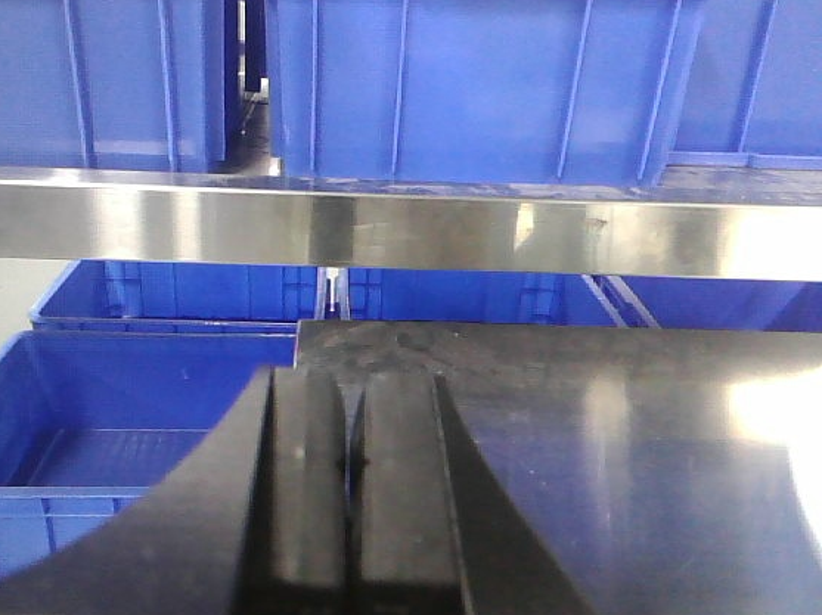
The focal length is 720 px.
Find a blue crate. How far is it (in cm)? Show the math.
Position in the image: (419, 68)
Opposite edges: (269, 61), (684, 80)
Span in the image = sqrt((684 - 269)^2 + (80 - 61)^2) = 415 px
Physical span: about 32.1 cm
Depth = focal length * physical span / span in the image = 720 * 32.1 / 415 = 55.7 cm
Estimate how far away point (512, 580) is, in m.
0.071
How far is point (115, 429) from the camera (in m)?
1.059
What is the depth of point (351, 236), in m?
0.535
